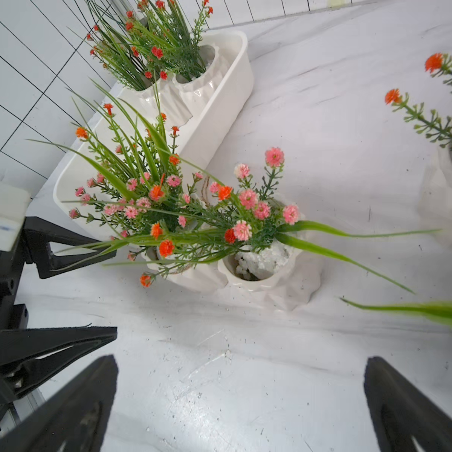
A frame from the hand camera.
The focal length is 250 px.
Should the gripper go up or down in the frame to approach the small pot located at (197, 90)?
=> up
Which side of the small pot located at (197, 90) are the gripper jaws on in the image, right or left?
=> right
